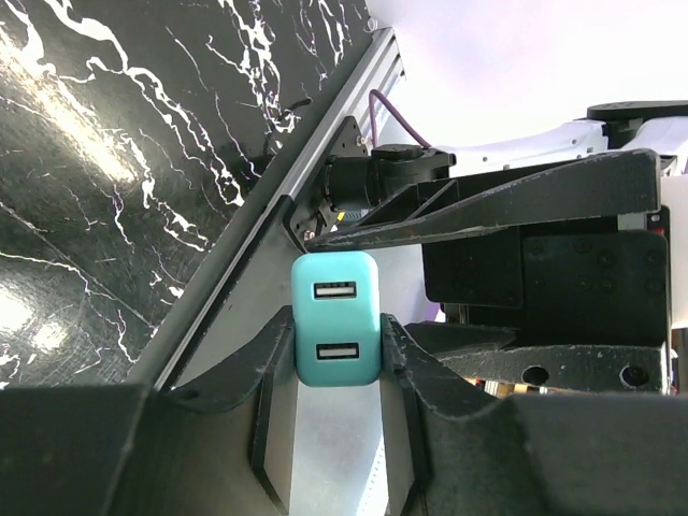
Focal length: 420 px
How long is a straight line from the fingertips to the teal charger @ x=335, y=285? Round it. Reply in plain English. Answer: The gap between the jaw tips and the teal charger @ x=335, y=285 is about 3 cm.
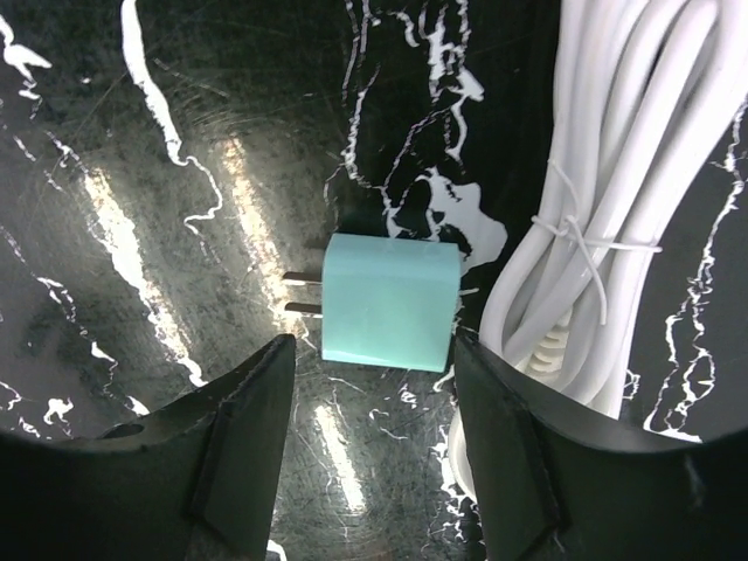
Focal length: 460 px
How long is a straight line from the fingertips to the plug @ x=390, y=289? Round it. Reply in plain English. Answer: The gap between the jaw tips and the plug @ x=390, y=289 is about 2 cm.
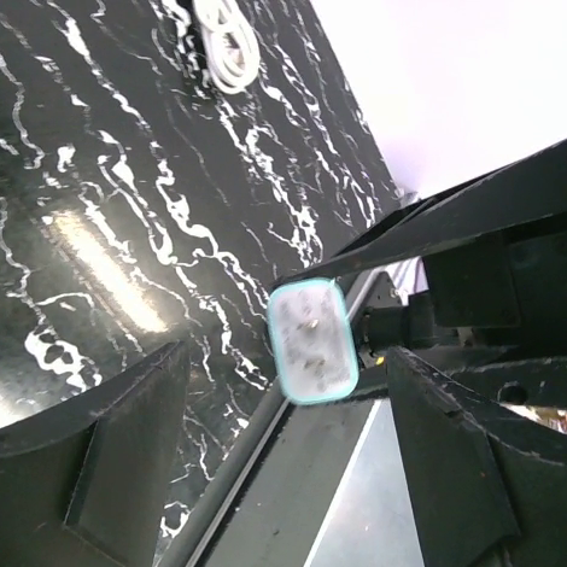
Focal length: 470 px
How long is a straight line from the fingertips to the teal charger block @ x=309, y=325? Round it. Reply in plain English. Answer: The gap between the jaw tips and the teal charger block @ x=309, y=325 is about 2 cm.
